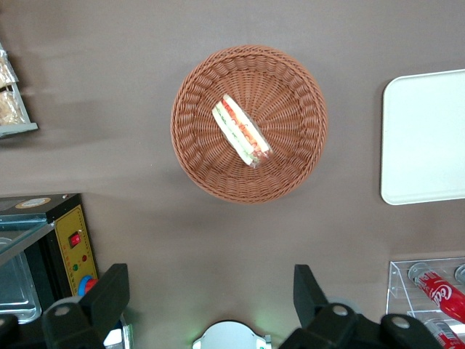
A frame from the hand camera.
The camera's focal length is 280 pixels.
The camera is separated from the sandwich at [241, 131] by 49.4 centimeters.
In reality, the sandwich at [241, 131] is 5.2 centimeters wide.
